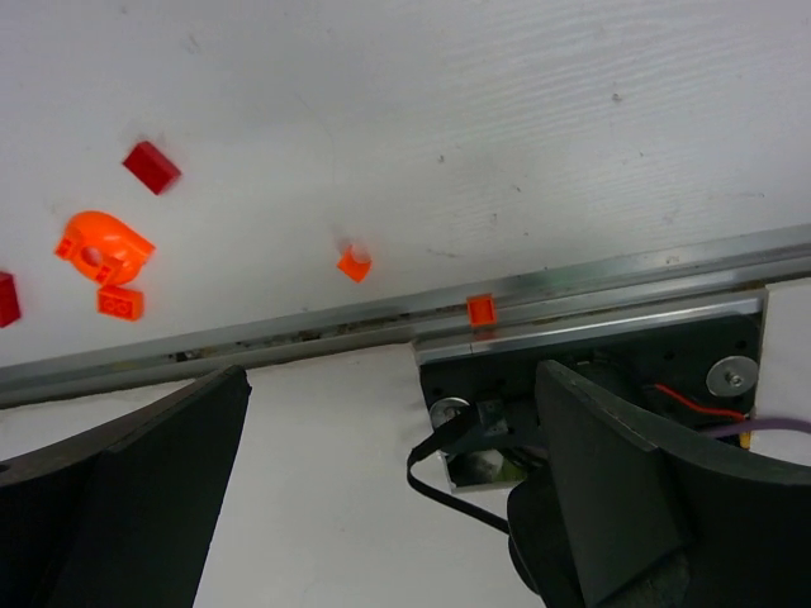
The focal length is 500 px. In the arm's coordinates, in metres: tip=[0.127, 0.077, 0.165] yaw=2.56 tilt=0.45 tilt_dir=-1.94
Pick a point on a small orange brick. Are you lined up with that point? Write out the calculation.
Small orange brick: at (119, 303)
Where the gripper would land: (424, 233)
Error right in the picture ≈ -0.185 m
Error up in the picture ≈ -0.043 m
Picture right, in the arm's axes = (cos(yaw), sin(yaw)) = (cos(2.56), sin(2.56)) = (-0.836, 0.549)
Picture up, in the arm's axes = (-sin(yaw), cos(yaw)) = (-0.549, -0.836)
Move = error right · picture right + error up · picture up = -0.185 · (-0.836, 0.549) + (-0.043) · (-0.549, -0.836) = (0.178, -0.066) m
Goal = tip + move = (0.127, 0.077) + (0.178, -0.066) = (0.305, 0.011) m
Distance to move = √(0.178² + (-0.066)²) = 0.190 m
Lined up (within 0.02 m)? 0.190 ≥ 0.02, so no
